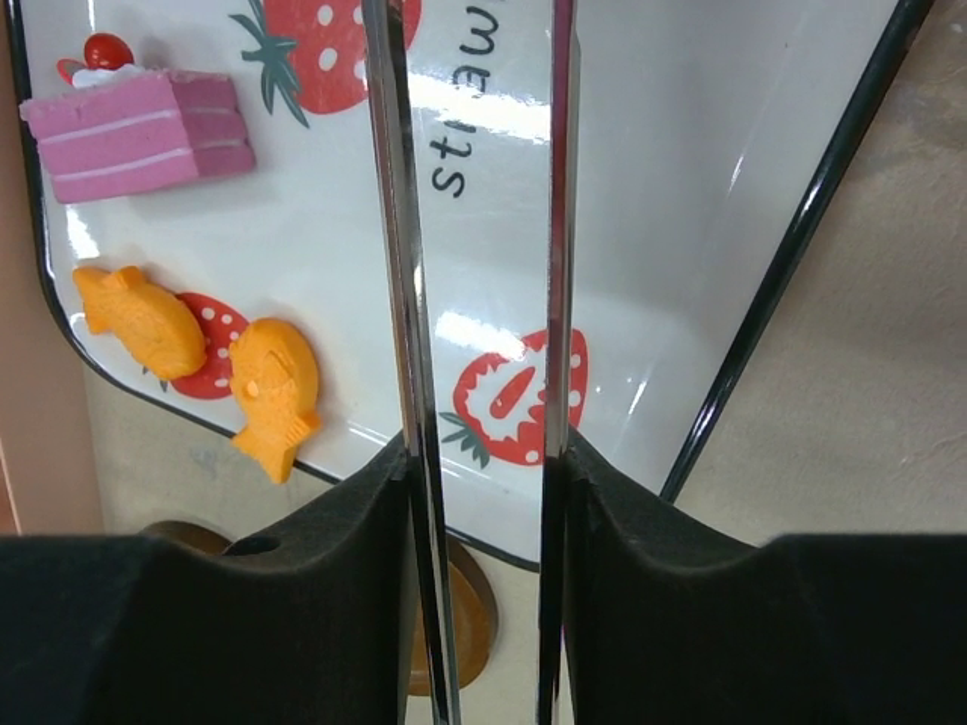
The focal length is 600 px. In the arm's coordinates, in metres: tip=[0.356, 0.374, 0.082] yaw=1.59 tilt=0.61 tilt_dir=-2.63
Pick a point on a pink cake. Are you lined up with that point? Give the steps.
Pink cake: pixel (156, 129)
Going straight down, the gripper lands at: (546, 356)
Offset right in the image ≈ -0.118 m
Offset up in the image ≈ 0.074 m
Image right, in the arm's axes = (cos(yaw), sin(yaw)) = (cos(1.59), sin(1.59)) = (-0.019, 1.000)
Image up, in the arm's axes = (-sin(yaw), cos(yaw)) = (-1.000, -0.019)
Move = offset right × image right + offset up × image up = -0.118 × (-0.019, 1.000) + 0.074 × (-1.000, -0.019) = (-0.072, -0.119) m
New position = tip + move = (0.356, 0.374) + (-0.072, -0.119) = (0.284, 0.255) m
Distance to move = √((-0.072)² + (-0.119)²) = 0.139 m
Lined up (within 0.02 m)? 0.139 ≥ 0.02, so no
